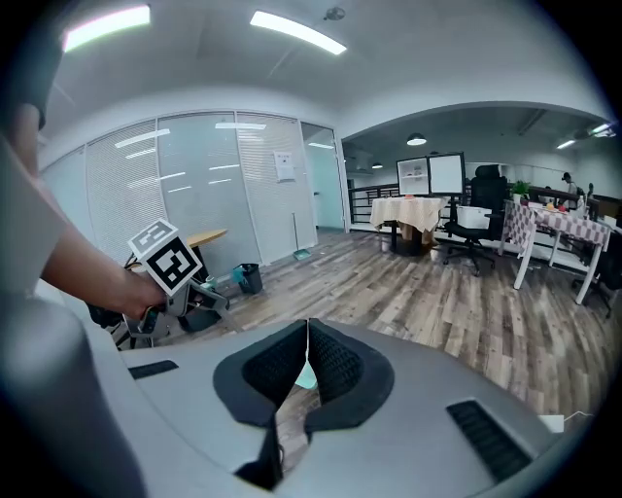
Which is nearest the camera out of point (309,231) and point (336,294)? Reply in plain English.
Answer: It looks like point (336,294) is nearer.
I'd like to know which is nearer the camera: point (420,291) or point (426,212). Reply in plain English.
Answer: Point (420,291), I think.
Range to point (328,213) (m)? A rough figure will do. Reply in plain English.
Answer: Close to 3.5m.
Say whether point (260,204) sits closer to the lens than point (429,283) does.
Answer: No
